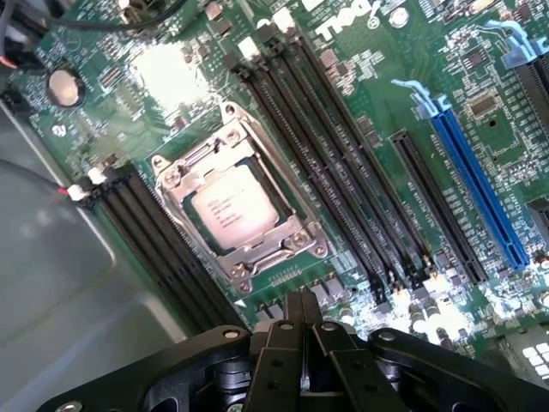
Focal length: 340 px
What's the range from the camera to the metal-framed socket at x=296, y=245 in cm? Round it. About 19 cm
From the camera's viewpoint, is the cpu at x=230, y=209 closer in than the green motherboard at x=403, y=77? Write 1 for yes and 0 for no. 0
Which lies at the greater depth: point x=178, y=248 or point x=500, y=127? Point x=178, y=248
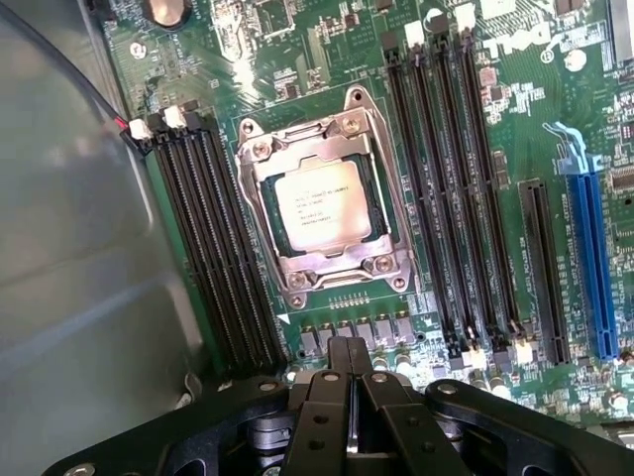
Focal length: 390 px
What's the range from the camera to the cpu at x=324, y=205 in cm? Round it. About 19 cm
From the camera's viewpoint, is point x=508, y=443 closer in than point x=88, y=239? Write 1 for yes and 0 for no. 1
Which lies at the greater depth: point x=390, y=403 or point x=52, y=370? Point x=52, y=370
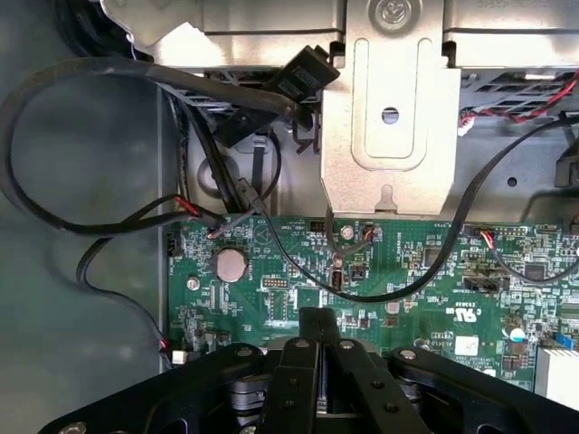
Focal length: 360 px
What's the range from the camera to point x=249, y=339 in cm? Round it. About 23 cm
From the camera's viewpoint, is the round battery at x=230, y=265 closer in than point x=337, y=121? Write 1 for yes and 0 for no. 0
